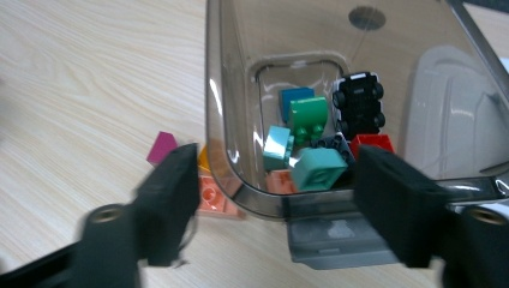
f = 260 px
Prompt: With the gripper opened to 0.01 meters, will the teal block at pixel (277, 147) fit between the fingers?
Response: no

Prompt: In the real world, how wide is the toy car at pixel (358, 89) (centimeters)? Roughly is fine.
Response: 4 centimeters

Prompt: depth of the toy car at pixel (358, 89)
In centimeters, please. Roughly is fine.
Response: 24 centimeters

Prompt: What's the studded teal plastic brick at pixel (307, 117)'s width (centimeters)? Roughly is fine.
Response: 3 centimeters

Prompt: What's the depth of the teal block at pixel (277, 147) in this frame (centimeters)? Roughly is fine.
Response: 23 centimeters

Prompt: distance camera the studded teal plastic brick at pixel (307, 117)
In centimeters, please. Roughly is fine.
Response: 23 centimeters

